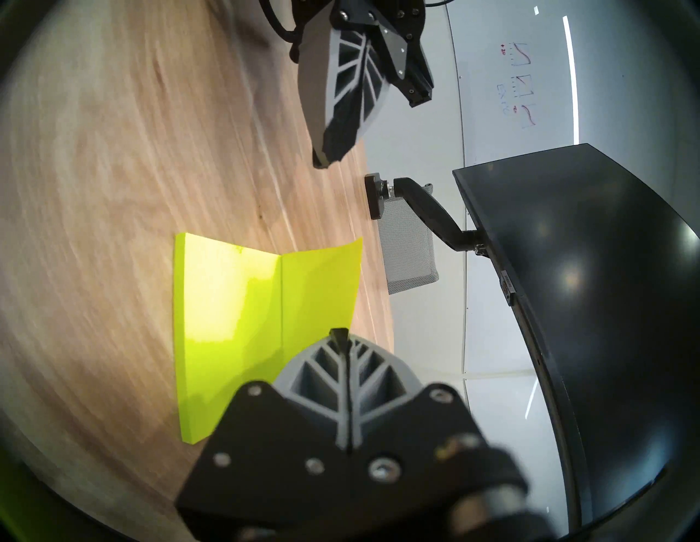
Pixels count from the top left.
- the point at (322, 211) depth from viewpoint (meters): 0.265
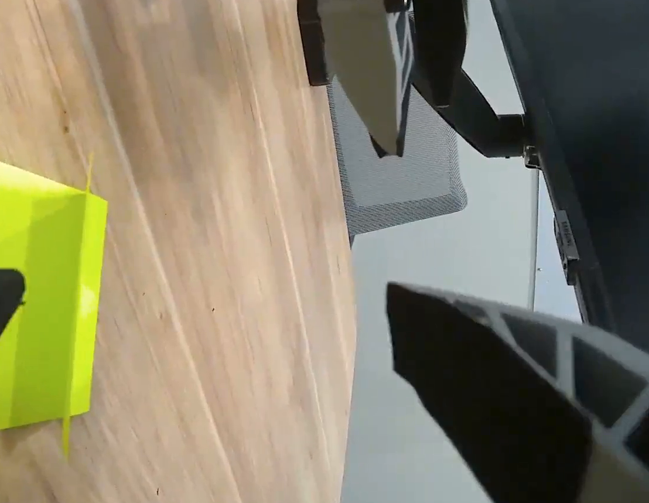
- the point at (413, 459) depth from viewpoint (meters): 2.718
